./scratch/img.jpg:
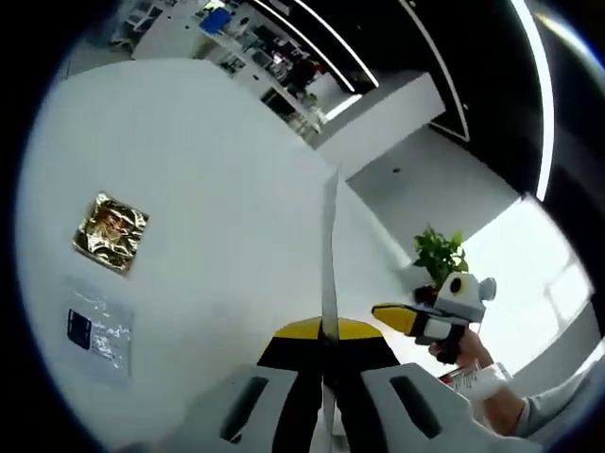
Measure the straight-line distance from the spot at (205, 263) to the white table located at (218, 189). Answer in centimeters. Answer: Somewhere around 11.8 cm.
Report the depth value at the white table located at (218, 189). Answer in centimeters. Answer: Around 24.1 cm.
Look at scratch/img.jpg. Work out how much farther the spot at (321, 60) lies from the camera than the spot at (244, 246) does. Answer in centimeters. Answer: 353.2 cm, approximately.
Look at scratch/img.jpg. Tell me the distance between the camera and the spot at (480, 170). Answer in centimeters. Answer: About 211.5 cm.
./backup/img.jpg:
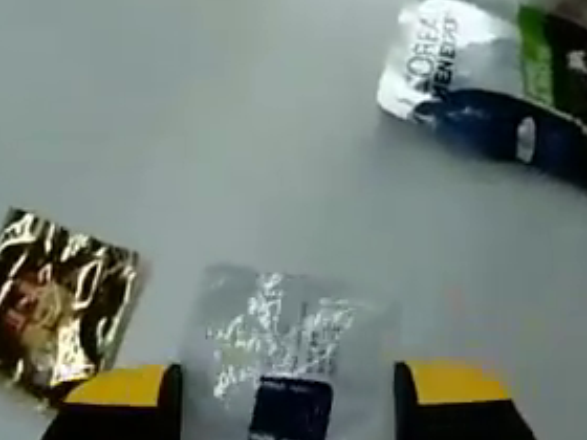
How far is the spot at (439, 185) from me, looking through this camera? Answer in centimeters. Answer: Estimated at 15.7 cm.
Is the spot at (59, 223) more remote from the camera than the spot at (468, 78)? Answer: no
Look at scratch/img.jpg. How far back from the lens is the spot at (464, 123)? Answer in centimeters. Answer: 206.6 cm or so.
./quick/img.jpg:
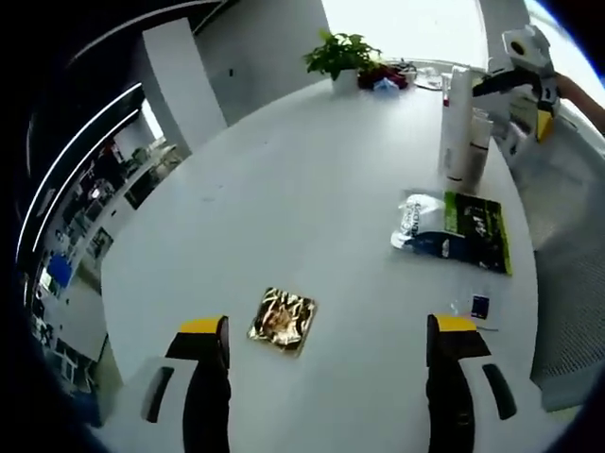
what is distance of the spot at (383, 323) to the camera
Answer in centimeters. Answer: Its depth is about 16.7 cm.
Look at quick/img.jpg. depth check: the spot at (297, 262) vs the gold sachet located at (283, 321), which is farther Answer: The spot at (297, 262) sits farther back.
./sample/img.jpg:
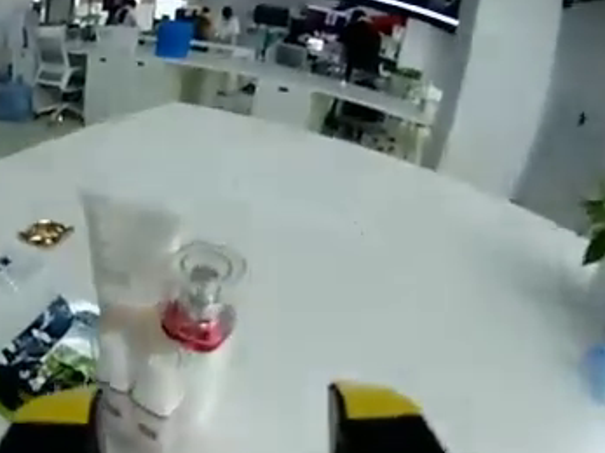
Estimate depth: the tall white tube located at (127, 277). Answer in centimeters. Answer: Close to 19.0 cm.
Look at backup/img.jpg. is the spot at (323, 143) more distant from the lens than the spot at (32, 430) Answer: yes
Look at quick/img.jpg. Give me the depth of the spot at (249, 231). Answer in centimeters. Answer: The spot at (249, 231) sits about 29.1 cm away.
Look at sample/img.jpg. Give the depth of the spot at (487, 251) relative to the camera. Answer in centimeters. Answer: Approximately 70.4 cm.
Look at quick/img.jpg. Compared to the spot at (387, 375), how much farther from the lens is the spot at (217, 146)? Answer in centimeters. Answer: About 55.5 cm.
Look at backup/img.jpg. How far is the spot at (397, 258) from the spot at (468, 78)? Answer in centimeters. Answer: 9.2 cm
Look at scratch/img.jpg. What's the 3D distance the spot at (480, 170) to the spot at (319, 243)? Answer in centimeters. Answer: Roughly 299.0 cm.
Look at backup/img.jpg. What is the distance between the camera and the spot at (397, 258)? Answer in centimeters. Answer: 14.5 cm from the camera.
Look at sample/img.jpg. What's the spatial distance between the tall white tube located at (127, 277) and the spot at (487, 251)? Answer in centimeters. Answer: About 71.2 cm, straight-line.
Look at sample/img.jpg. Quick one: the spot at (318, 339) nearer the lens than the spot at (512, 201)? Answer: yes
